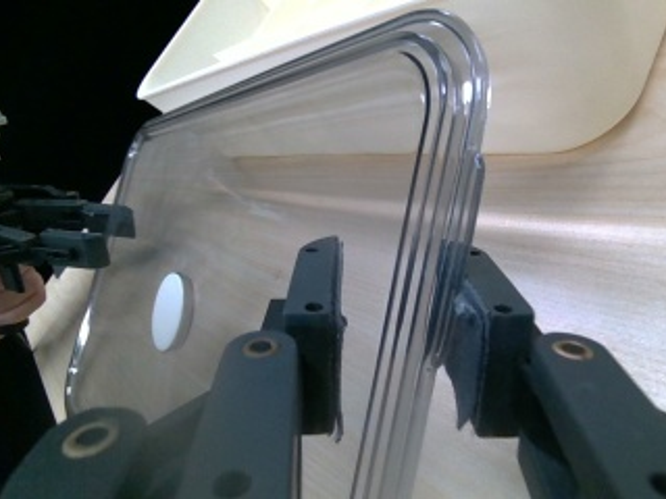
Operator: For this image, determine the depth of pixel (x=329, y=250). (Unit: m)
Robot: 0.099 m.
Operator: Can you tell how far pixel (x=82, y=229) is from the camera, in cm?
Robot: 34.3 cm.
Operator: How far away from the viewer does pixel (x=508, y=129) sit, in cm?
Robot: 15.2 cm.
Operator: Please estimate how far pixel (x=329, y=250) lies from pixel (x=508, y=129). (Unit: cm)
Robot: 9.1 cm.
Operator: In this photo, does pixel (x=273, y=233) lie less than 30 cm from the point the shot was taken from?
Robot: Yes.
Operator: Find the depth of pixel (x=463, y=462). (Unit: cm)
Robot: 12.6 cm.
